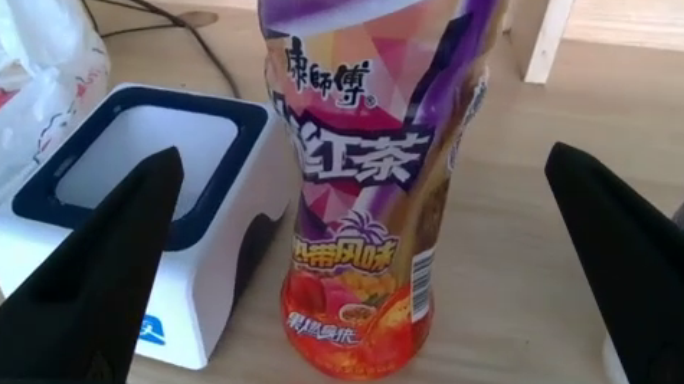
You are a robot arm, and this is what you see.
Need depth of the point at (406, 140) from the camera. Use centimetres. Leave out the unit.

11

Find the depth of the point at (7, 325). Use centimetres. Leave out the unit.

7

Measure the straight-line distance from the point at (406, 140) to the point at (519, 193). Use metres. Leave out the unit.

0.22

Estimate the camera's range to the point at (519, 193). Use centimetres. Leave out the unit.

31

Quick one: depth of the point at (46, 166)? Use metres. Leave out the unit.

0.21

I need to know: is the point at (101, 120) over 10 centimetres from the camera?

Yes

